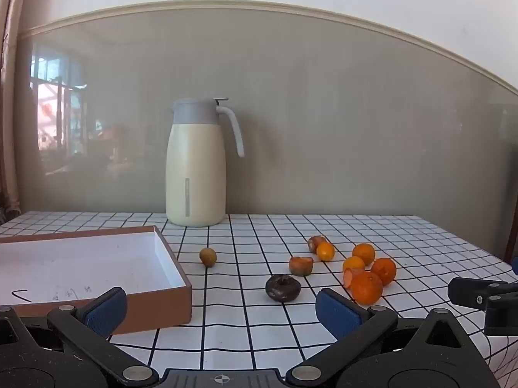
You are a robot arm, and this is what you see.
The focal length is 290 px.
With x counting up from the image's left edge, would assigning the dark round fruit at (281, 287)'s x to the cream jug by mistake give an x that is too large or too small?
(a) too large
(b) too small
a
In a swap of the cream jug and the dark round fruit at (281, 287), is the dark round fruit at (281, 287)'s trip across the image toward the right or left?
(a) right
(b) left
b
From which side should air be blown at the box at (35, 273) to move it away from the photo's middle, right or left?
(a) left
(b) right
b
